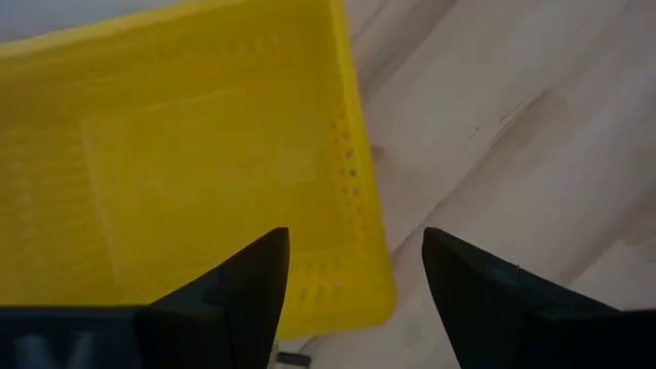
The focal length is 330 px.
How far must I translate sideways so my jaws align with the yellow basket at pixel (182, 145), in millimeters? left by 141
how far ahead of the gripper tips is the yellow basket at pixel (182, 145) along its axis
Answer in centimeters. 19.0
